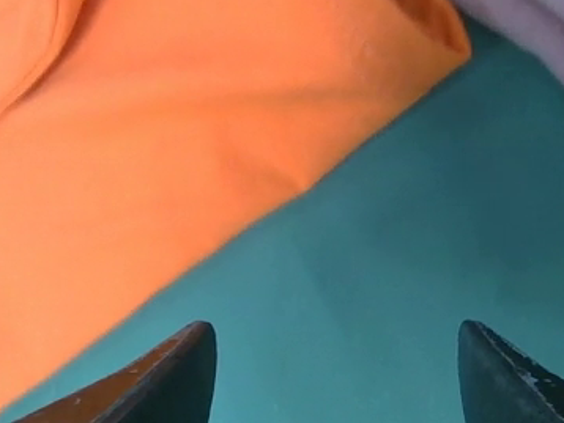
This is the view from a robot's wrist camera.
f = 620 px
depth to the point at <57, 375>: 25.8 centimeters
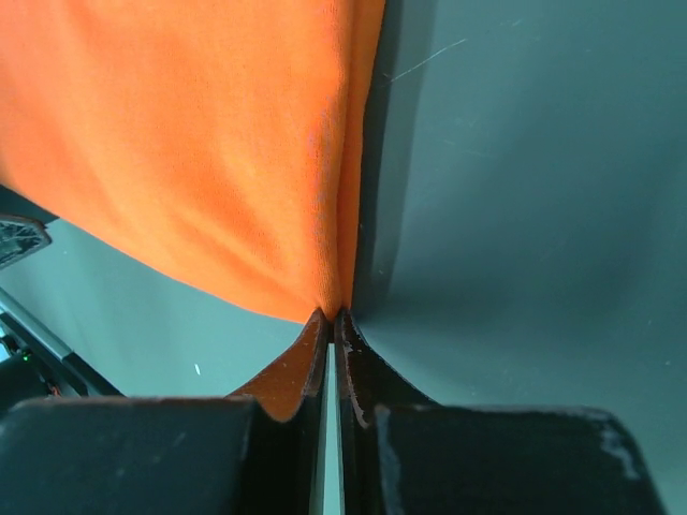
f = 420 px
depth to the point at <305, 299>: 13.5 centimeters
